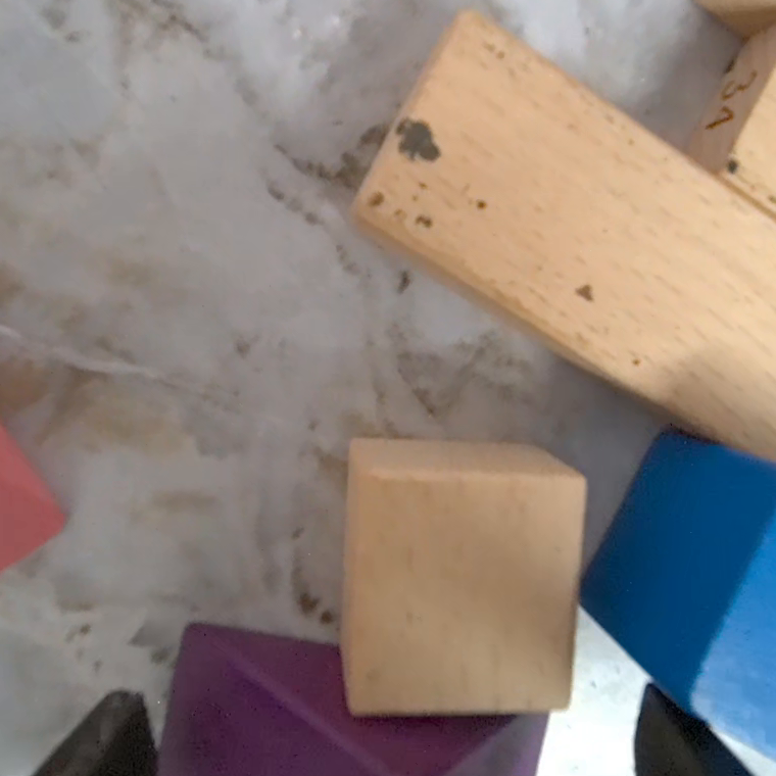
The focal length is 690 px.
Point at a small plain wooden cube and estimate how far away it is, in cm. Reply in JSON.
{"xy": [464, 516], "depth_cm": 8.5}
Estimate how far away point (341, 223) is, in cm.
9.6
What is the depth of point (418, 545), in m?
0.084
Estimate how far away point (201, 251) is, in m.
0.094
